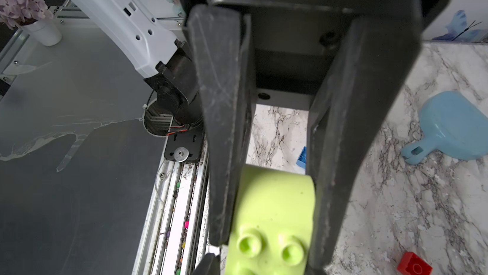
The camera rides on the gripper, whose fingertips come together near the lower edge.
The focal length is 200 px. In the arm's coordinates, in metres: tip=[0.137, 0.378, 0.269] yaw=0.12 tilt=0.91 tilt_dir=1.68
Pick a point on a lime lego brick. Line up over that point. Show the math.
Lime lego brick: at (272, 224)
Where the gripper would land: (253, 265)
Offset right in the picture ~ 0.007 m
Offset up in the picture ~ 0.014 m
Picture right, in the arm's axes = (cos(yaw), sin(yaw)) = (cos(0.12), sin(0.12)) = (0.993, 0.120)
Picture up, in the arm's axes = (-sin(yaw), cos(yaw)) = (-0.120, 0.993)
Move = offset right * picture right + offset up * picture up = 0.007 * (0.993, 0.120) + 0.014 * (-0.120, 0.993) = (0.005, 0.015) m
Target = tip + move = (0.137, 0.378) + (0.005, 0.015) = (0.142, 0.393) m
Distance to move = sqrt(0.005**2 + 0.015**2) = 0.016 m
Lined up before the move (within 0.02 m)? 0.016 < 0.02, so yes
